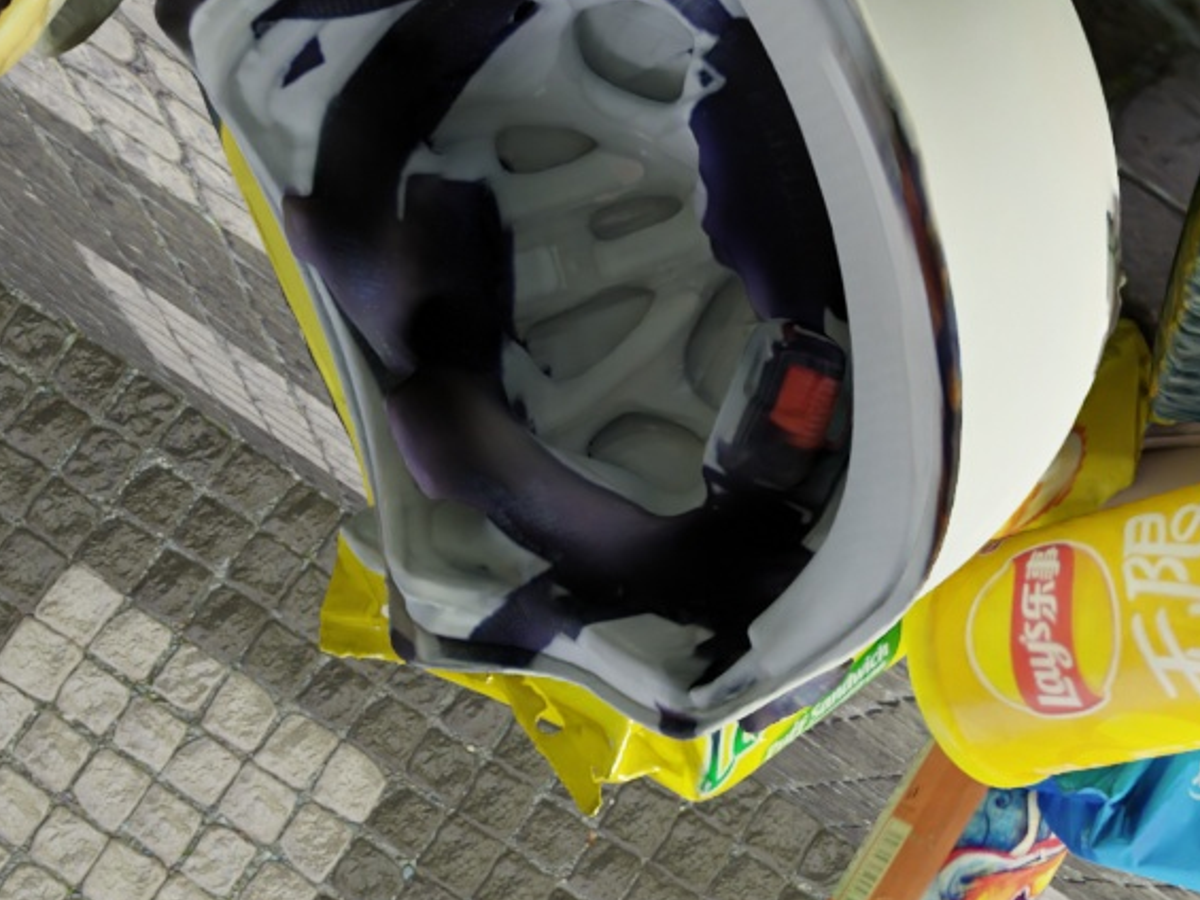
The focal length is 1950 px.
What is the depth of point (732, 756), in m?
0.576
